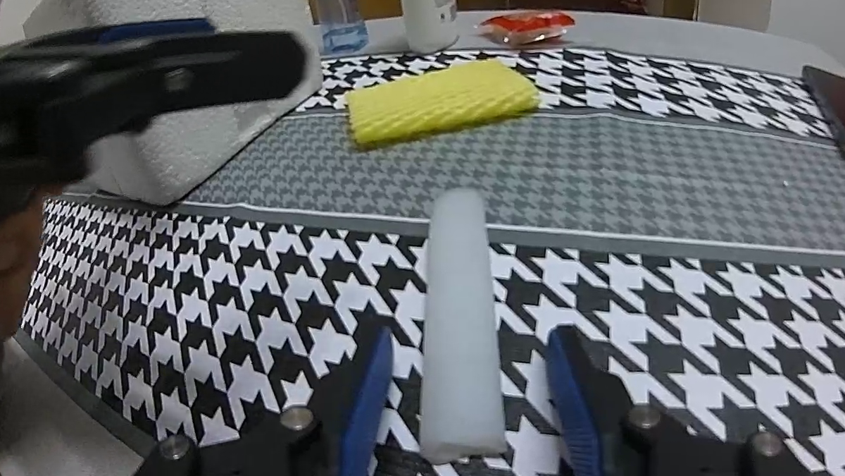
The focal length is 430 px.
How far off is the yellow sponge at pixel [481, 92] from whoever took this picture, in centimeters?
In camera coordinates, the yellow sponge at pixel [481, 92] has a depth of 24.7 cm.

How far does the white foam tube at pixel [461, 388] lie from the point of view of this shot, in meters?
In camera coordinates, the white foam tube at pixel [461, 388] has a depth of 0.111 m.

